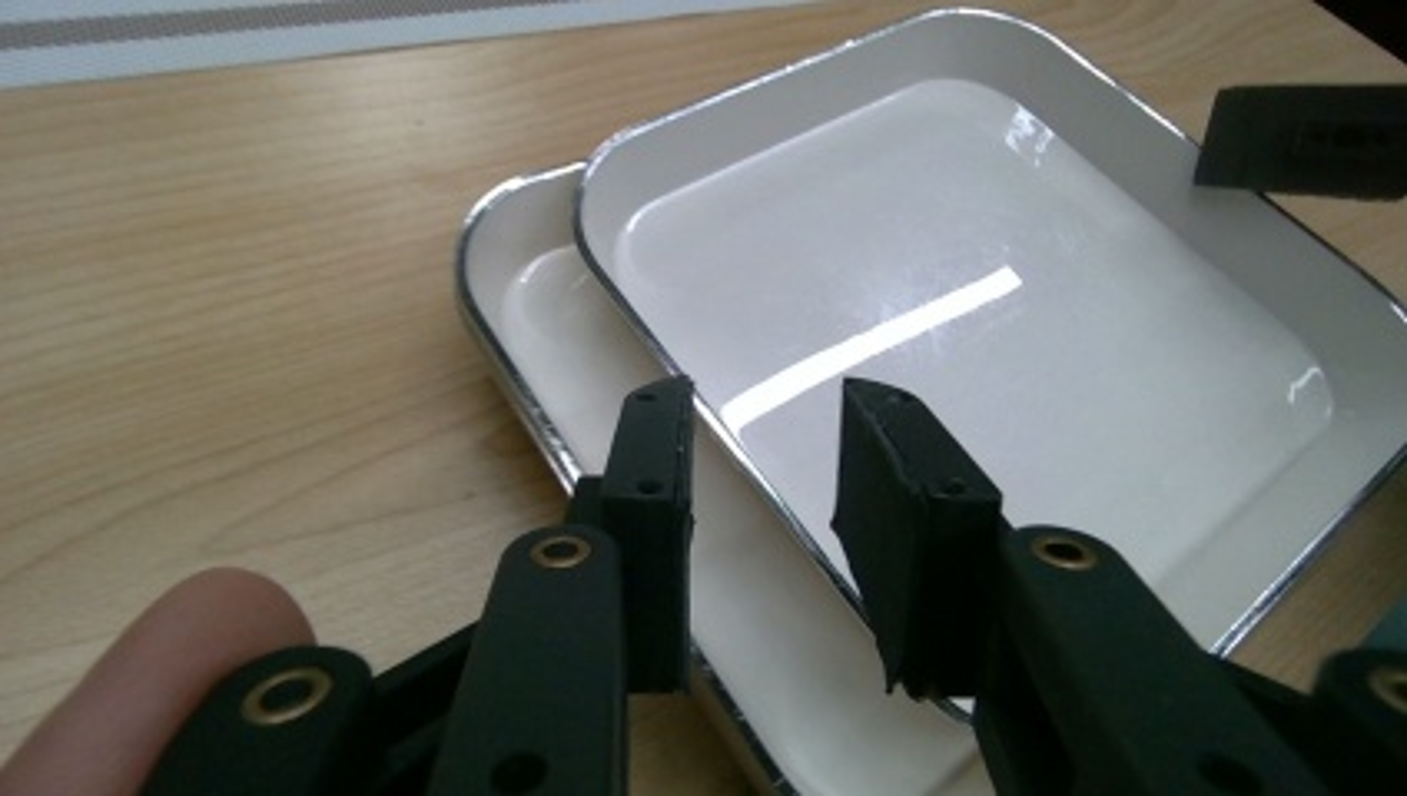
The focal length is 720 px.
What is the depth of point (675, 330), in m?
0.170
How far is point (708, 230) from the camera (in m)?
0.185
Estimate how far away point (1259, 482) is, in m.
0.173
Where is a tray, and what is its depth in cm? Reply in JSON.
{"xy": [917, 220], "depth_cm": 19.7}
